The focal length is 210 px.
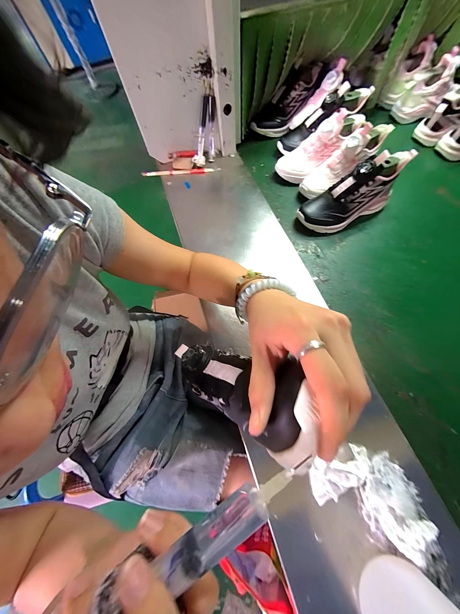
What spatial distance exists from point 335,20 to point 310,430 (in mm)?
836

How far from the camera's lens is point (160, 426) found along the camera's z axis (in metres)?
0.405

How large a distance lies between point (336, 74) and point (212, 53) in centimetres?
36.0

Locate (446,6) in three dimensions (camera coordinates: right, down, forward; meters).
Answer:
(0.515, -0.715, 0.500)

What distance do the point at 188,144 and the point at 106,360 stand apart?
1.928 feet

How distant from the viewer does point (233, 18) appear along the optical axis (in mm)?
425

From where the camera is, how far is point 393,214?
1.792ft

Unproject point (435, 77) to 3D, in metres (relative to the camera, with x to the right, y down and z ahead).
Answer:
(0.558, -0.625, 0.571)

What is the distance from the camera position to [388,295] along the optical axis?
444 mm

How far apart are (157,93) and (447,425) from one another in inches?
34.50

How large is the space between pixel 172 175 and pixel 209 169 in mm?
106

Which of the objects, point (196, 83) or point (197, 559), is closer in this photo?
point (197, 559)

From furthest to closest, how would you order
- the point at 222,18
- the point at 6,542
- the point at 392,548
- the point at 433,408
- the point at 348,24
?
the point at 348,24 > the point at 222,18 > the point at 433,408 > the point at 392,548 > the point at 6,542

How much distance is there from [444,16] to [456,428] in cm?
95.6

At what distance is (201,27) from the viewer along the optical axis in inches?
16.19

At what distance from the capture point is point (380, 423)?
1.070 feet

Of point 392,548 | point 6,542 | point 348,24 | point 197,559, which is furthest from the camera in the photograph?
point 348,24

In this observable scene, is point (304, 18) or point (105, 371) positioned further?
point (304, 18)

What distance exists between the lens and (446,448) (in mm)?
338

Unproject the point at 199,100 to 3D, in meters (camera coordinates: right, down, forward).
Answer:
(-0.072, -0.498, 0.506)

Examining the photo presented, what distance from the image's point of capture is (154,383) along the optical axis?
0.417 metres

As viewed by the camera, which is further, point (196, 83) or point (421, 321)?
point (196, 83)

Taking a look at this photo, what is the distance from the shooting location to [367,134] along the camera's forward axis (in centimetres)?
47.8
